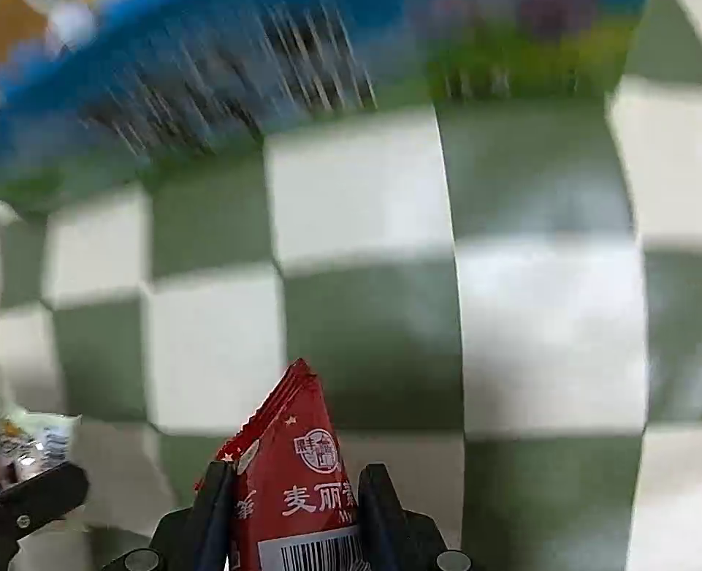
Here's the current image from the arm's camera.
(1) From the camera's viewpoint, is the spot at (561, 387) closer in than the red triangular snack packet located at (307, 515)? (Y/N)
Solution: N
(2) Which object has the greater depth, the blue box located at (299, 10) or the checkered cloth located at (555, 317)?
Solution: the checkered cloth
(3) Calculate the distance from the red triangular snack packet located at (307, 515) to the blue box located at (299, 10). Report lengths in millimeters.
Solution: 156 millimeters
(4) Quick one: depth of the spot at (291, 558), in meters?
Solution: 0.087 meters
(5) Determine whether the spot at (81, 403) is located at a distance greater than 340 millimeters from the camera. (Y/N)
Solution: N
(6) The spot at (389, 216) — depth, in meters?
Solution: 0.193 meters
